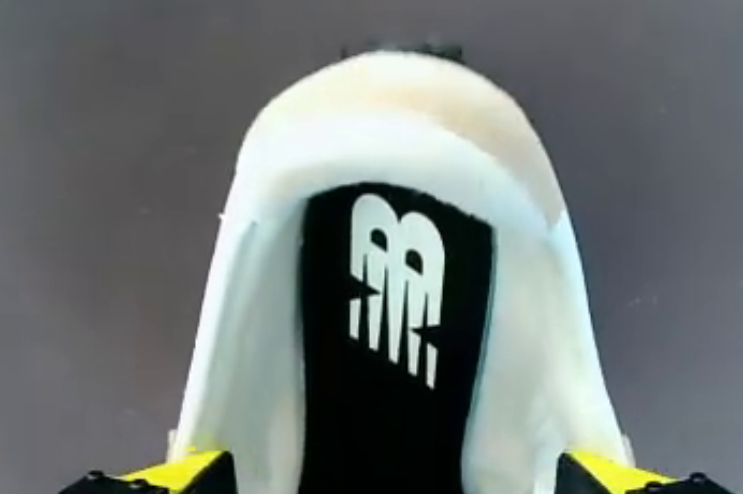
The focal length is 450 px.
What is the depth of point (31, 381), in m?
0.196
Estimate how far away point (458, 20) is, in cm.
15.5
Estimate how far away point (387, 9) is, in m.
0.155
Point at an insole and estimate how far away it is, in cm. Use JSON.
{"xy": [398, 267], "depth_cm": 13.3}
